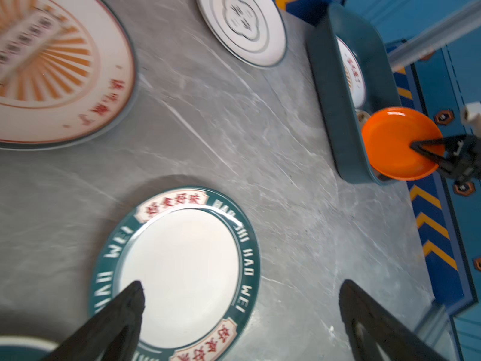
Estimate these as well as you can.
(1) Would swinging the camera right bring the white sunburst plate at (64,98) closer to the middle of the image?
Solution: no
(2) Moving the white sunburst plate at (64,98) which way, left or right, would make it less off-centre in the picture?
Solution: right
